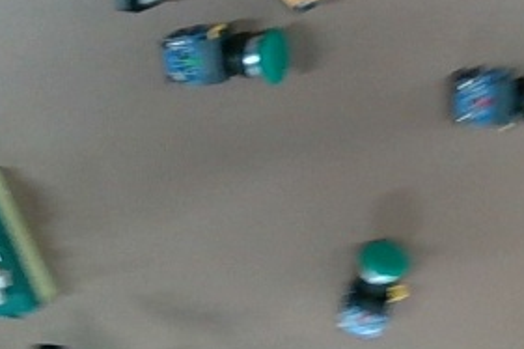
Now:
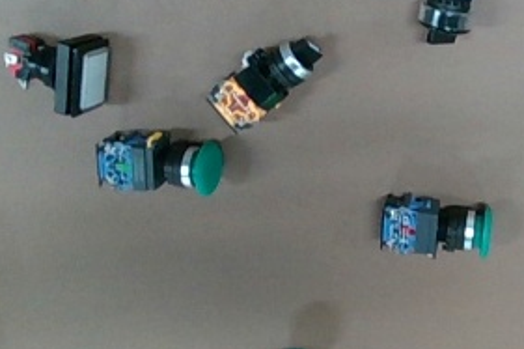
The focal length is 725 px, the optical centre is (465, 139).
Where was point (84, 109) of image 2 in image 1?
[146, 4]
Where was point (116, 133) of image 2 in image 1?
[180, 29]
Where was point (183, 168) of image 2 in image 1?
[250, 58]
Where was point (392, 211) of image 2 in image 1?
[465, 85]
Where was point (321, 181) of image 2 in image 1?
[390, 61]
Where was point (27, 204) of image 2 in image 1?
[101, 112]
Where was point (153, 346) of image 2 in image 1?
[238, 246]
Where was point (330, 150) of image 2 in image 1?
[396, 26]
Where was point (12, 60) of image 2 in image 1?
out of view
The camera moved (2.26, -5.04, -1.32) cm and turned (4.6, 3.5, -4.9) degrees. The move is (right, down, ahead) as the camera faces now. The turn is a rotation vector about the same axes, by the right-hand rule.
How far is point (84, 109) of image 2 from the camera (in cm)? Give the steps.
Match in image 1: (146, 4)
Lens distortion: small
Without the rotation = (146, 4) rotated by (-4.6, -3.5, 4.9) degrees = (107, 31)
Parallax in y = 31 − 109 = -78 px
Pixels from centre = 31 − 139 = -108 px
Depth = (focal length × move down − pixels from centre × move ahead) ÷ parallax = (725 × (-5.04) − (-108) × (-1.32)) ÷ (-78) = (-3654 − 142.56) ÷ (-78) = -3796.56 ÷ (-78) = 48.7 cm
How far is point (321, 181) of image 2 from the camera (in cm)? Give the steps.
Match in image 1: (390, 61)
Lens distortion: small
Without the rotation = (390, 61) rotated by (-4.6, -3.5, 4.9) degrees = (350, 111)
Parallax in y = 111 − 181 = -70 px
Pixels from centre = 111 − 139 = -28 px
Depth = (focal length × move down − pixels from centre × move ahead) ÷ parallax = (725 × (-5.04) − (-28) × (-1.32)) ÷ (-70) = (-3654 − 36.96) ÷ (-70) = -3690.96 ÷ (-70) = 52.7 cm
